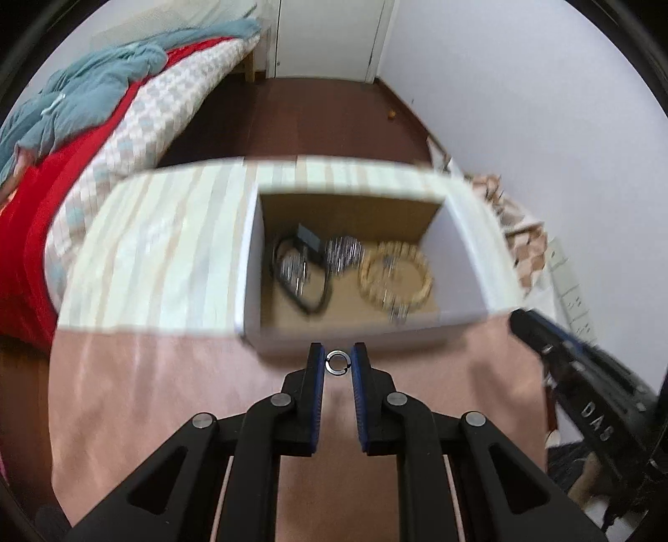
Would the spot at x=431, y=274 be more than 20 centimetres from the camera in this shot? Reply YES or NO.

YES

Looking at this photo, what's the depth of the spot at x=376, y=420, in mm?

67 millimetres

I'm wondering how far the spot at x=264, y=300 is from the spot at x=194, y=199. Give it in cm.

16.4 centimetres

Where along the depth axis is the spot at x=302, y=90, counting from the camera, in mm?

1461 millimetres

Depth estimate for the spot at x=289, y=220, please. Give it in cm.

22.6 centimetres

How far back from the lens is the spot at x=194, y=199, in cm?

26.3 centimetres

